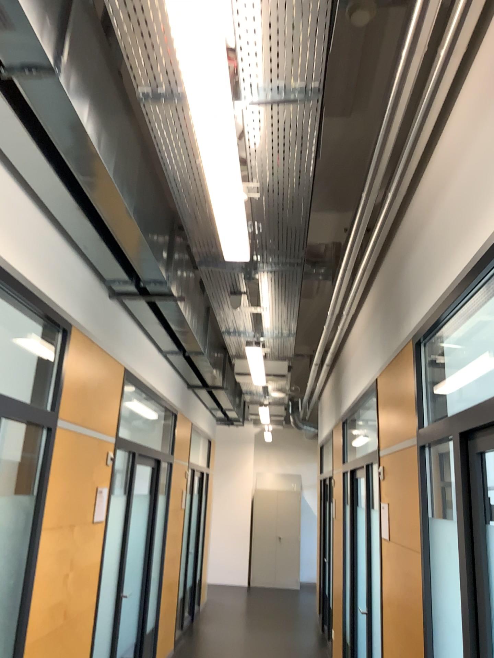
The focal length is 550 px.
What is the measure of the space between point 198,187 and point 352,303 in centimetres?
223

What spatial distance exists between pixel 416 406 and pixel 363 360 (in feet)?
6.02

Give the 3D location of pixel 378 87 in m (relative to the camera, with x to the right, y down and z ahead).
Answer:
(0.77, -1.37, 3.21)

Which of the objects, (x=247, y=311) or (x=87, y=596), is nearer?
(x=87, y=596)

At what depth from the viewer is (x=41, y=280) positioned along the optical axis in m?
2.50

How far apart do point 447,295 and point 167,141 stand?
53.9 inches

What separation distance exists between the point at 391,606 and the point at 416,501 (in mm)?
1013

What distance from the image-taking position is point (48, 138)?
2002 millimetres

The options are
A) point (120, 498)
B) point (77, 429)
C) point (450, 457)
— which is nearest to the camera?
point (450, 457)

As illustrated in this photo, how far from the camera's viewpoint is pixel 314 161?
2.74m

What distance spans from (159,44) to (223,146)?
1.31 feet

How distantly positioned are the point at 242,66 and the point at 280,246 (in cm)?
143

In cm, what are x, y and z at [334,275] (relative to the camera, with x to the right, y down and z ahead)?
(67, -36, 418)

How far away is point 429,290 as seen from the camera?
8.16 feet

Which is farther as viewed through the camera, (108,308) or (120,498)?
(120,498)

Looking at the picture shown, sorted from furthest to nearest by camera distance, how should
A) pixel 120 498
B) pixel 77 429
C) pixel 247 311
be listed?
1. pixel 247 311
2. pixel 120 498
3. pixel 77 429

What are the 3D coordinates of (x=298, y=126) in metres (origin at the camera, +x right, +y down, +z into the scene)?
(0.22, -0.81, 2.26)

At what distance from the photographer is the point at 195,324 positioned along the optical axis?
14.8ft

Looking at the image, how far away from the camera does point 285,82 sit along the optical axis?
1.97 meters

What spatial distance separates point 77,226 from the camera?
9.09ft

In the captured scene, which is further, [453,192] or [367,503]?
[367,503]

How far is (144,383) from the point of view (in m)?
4.57

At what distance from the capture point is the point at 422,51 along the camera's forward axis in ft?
6.91
